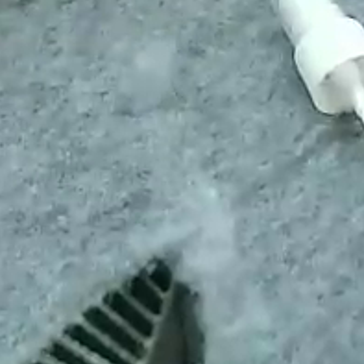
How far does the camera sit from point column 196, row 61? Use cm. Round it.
Approximately 25 cm
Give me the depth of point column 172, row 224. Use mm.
Approximately 228 mm
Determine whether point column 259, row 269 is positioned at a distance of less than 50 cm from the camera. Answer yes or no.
Yes
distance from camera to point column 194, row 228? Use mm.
Approximately 226 mm
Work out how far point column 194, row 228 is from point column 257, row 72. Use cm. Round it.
Approximately 5 cm
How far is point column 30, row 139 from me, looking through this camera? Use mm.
Approximately 254 mm
